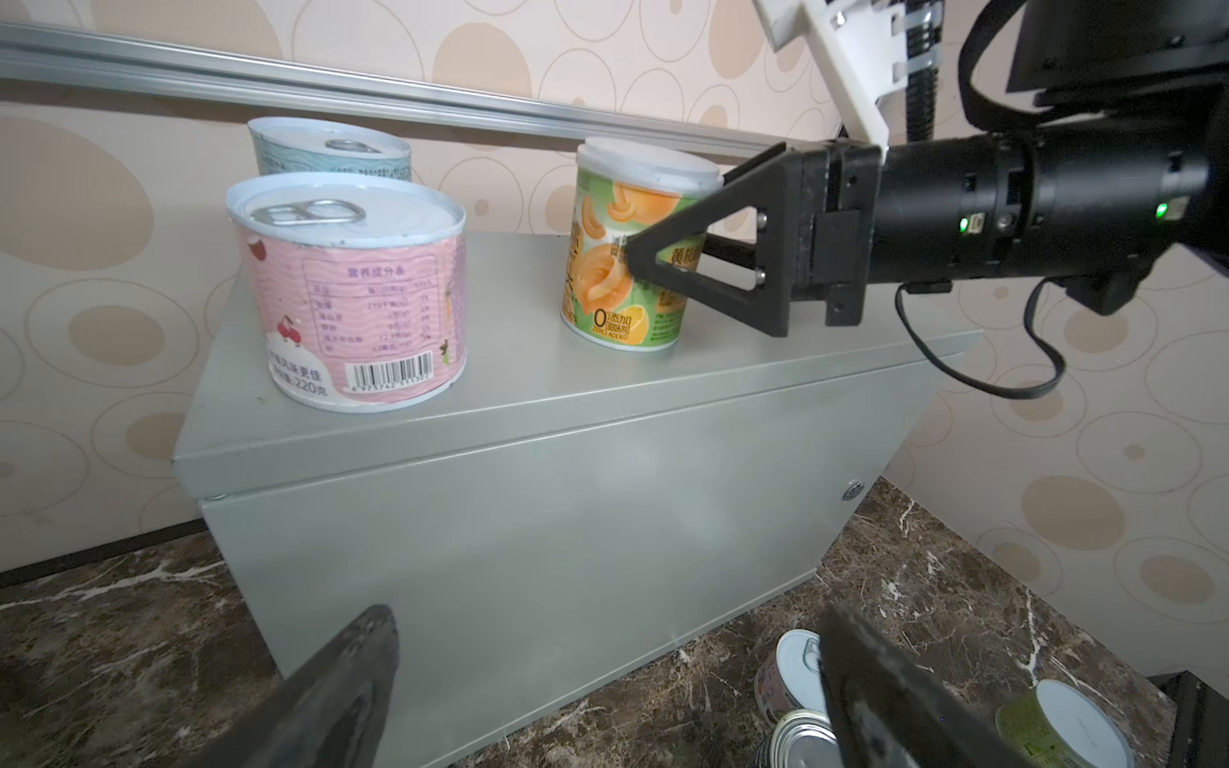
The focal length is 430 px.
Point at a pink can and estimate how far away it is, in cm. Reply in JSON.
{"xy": [352, 244], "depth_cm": 13.1}
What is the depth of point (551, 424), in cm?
19.8
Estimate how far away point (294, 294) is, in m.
0.14
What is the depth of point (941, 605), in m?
0.57
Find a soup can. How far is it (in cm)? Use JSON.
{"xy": [301, 145], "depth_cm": 20.3}
